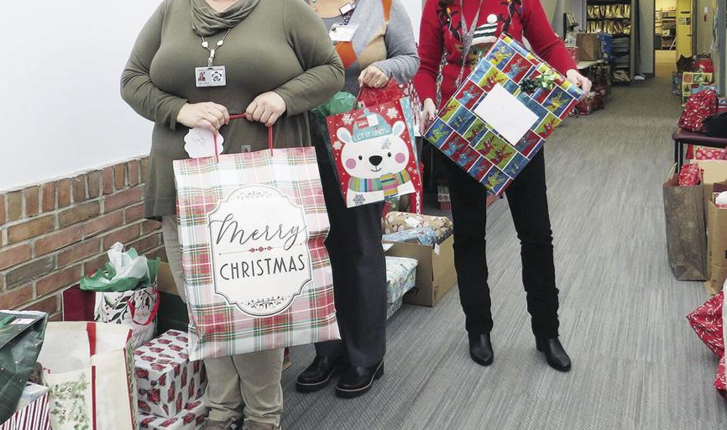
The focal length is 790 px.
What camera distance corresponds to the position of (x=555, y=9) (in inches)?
467

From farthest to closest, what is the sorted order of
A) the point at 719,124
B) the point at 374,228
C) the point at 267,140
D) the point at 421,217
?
the point at 719,124
the point at 421,217
the point at 374,228
the point at 267,140

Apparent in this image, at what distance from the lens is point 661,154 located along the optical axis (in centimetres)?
742

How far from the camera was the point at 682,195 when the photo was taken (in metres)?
3.69

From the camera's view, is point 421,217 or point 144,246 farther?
point 421,217

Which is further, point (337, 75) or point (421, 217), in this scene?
point (421, 217)

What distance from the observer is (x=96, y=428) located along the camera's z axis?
72.9 inches

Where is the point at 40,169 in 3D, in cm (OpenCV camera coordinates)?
(-94, -13, 227)

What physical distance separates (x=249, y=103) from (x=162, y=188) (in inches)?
12.2

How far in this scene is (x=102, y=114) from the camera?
2511 mm

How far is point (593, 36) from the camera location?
478 inches

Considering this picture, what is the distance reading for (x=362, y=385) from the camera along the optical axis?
254 centimetres

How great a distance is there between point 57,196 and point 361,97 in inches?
37.4

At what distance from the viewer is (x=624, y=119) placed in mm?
10302

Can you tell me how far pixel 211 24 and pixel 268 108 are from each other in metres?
0.25

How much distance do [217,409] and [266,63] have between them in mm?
948

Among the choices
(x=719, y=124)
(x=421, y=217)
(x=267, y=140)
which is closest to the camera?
(x=267, y=140)

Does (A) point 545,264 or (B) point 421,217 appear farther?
(B) point 421,217

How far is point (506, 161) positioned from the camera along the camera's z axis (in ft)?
7.89

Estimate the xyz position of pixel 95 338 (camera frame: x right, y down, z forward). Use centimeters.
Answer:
(-68, 31, 201)

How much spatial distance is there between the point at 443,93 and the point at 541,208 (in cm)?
48

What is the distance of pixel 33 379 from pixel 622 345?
2.03 meters

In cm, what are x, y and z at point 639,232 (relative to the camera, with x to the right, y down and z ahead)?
(160, 10, 460)
